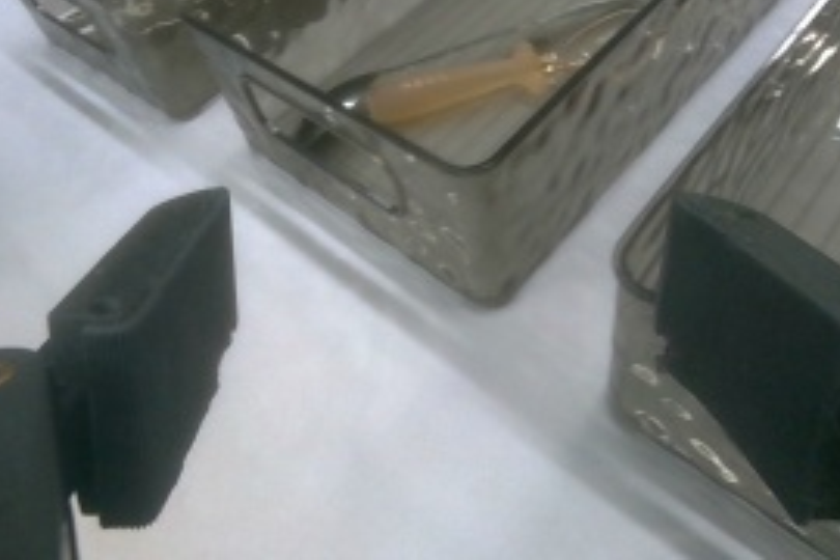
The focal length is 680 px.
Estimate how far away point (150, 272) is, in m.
0.07
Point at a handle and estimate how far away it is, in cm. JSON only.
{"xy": [412, 94], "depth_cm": 29.6}
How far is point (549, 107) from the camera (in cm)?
19.5
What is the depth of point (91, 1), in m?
0.29
